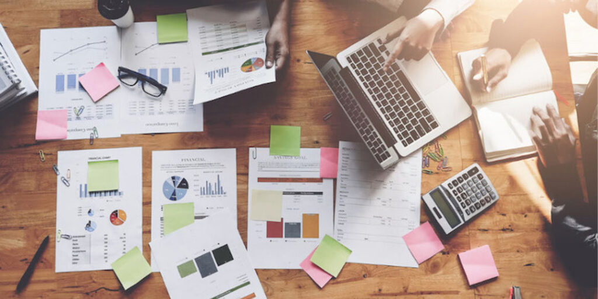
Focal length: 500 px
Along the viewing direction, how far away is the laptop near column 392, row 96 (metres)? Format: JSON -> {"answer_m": 1.27}
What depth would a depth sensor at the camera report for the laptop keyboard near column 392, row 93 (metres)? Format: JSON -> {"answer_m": 1.27}
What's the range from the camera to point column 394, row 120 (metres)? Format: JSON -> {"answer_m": 1.27}
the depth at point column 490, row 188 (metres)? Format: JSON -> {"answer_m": 1.28}
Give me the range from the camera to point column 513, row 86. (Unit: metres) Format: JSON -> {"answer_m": 1.30}
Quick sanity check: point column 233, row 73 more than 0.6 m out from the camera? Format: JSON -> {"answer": true}
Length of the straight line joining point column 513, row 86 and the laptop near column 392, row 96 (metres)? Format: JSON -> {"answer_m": 0.32}
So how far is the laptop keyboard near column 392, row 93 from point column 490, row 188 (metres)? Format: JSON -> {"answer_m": 0.35}
